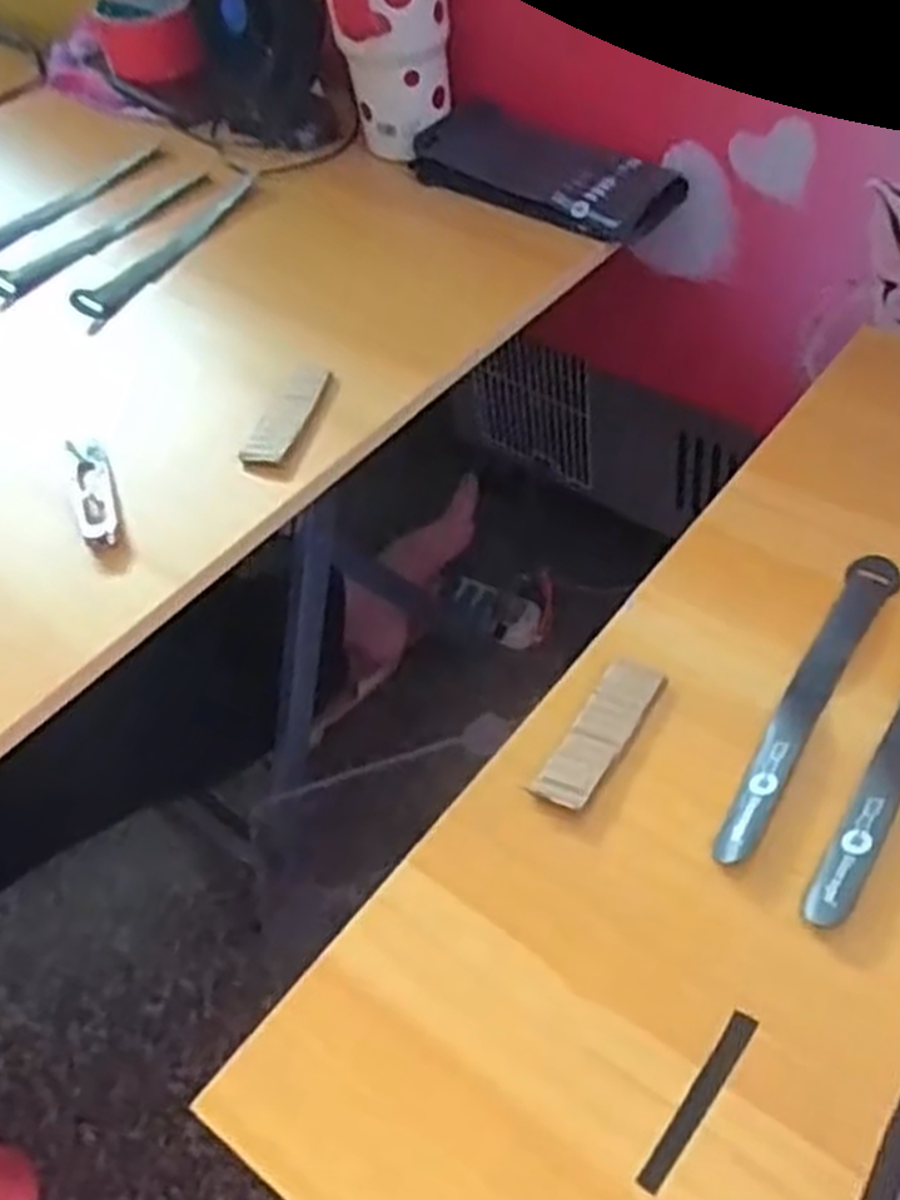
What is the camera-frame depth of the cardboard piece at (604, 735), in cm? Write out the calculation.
Edge pixels: (645, 666), (552, 805)
Actual size across the view ≈ 7.8 cm
Size in the image = sqrt((645 - 552)^2 + (805 - 666)^2) = 167 px
Focal length ≈ 1010 px
Distance = focal length * actual size / size in the image = 1010 * 7.8 / 167 = 47.2 cm
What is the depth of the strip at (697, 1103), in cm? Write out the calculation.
Edge pixels: (748, 1015), (644, 1191)
Actual size across the view ≈ 7.4 cm
Size in the image = sqrt((748 - 644)^2 + (1191 - 1015)^2) = 204 px
Distance = focal length * actual size / size in the image = 1010 * 7.4 / 204 = 36.6 cm
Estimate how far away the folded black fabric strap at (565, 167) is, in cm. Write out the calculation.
Edge pixels: (424, 130), (675, 209)
Actual size across the view ≈ 21.1 cm
Size in the image = sqrt((675 - 424)^2 + (209 - 130)^2) = 263 px
Distance = focal length * actual size / size in the image = 1010 * 21.1 / 263 = 81.0 cm
